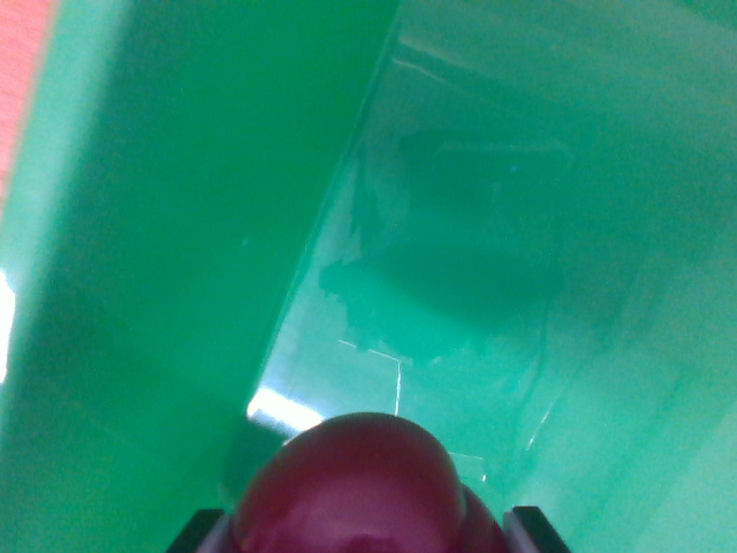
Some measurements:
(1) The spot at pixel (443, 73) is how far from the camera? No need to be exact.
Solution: 22 cm.
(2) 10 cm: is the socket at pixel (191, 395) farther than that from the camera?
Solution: Can't see any socket.
